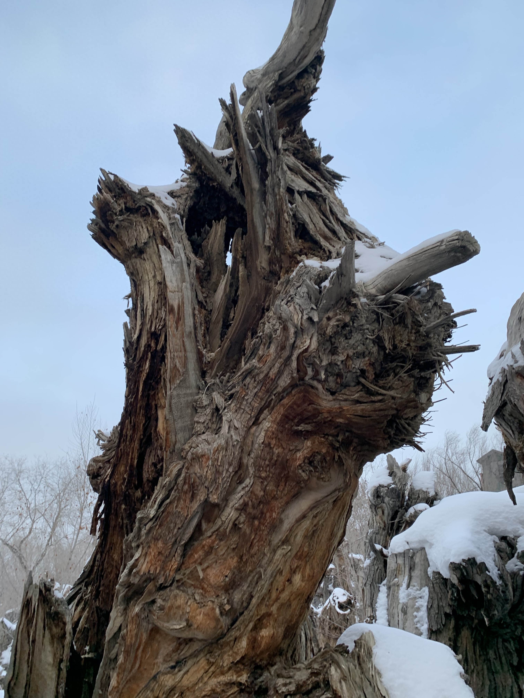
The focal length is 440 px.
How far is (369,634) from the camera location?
238 centimetres

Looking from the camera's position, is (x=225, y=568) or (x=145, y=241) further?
(x=145, y=241)

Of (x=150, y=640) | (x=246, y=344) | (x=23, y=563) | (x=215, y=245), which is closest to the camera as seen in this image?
(x=150, y=640)

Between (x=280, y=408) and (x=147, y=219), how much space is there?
1.95 meters

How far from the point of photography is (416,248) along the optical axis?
2.45 m

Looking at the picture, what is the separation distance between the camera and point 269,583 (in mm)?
2424

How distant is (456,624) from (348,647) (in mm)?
2901

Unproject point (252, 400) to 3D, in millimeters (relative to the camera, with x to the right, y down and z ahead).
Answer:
(-55, 301, 2605)

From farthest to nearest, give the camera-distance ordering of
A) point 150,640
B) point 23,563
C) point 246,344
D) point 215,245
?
1. point 23,563
2. point 215,245
3. point 246,344
4. point 150,640

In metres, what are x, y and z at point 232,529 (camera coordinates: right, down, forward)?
(-0.16, 0.98, 2.43)

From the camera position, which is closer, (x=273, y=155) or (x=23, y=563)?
(x=273, y=155)

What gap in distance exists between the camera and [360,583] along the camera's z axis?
1179cm

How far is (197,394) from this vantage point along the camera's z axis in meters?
2.93

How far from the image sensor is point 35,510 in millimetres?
18078

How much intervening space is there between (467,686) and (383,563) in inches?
194

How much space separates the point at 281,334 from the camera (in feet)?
8.55

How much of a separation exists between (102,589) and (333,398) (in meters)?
2.04

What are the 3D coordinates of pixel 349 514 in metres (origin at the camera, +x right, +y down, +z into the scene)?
(0.57, 1.10, 2.94)

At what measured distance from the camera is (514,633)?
4.32 m

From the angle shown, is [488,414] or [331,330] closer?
[331,330]

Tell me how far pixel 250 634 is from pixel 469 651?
3243 mm

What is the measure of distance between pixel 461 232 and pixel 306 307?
35.6 inches

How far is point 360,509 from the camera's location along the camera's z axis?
18.0 m
